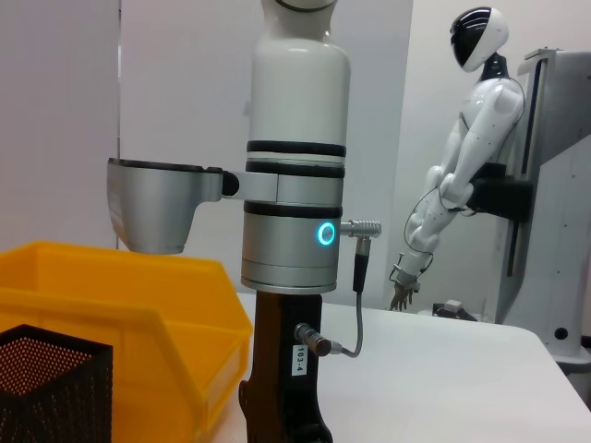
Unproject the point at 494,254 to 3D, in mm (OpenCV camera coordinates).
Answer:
(733, 110, 2028)

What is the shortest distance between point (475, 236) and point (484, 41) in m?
0.873

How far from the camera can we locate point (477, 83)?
1.962 meters

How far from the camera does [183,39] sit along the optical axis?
0.779 meters

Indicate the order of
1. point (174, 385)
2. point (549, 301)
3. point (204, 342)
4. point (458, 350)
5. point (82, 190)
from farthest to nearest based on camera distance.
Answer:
point (549, 301) > point (82, 190) > point (458, 350) > point (204, 342) > point (174, 385)

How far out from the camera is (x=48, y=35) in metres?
0.644

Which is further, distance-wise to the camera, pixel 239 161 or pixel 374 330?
pixel 239 161

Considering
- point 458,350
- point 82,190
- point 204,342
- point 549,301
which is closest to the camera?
point 204,342

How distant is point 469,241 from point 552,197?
63.8 cm

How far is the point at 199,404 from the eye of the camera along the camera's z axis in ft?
1.265

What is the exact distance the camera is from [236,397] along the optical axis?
1.664 feet

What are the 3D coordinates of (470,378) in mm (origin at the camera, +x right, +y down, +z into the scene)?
(185, 159, 579)

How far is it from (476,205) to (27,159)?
1568 mm

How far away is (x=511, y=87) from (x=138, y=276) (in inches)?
63.23

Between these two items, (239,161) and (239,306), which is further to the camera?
(239,161)

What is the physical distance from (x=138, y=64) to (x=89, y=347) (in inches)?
21.52

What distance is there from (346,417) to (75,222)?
17.33 inches

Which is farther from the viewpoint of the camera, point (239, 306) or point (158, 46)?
point (158, 46)

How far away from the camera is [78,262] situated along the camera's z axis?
52.0 cm

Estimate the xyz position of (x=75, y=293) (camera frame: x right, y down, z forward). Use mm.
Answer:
(-198, 64, 523)

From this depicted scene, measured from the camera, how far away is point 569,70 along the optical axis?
181.7 cm

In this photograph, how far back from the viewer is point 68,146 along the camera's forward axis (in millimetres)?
700

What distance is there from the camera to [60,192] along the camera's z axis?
69.0 centimetres
